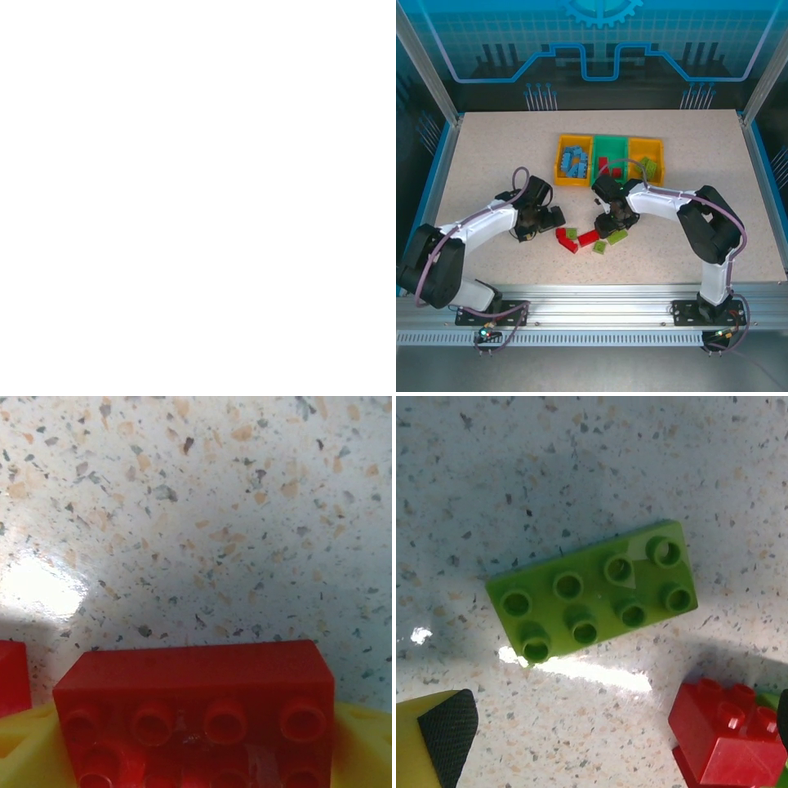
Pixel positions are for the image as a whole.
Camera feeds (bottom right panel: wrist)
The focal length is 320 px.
The green lego at x=593, y=592 and the red lego at x=729, y=735 sit about 0.065 m from each other.
Measured across, the green lego at x=593, y=592 comes to 0.031 m.
The estimate for the length of the green lego at x=593, y=592 is 0.062 m.
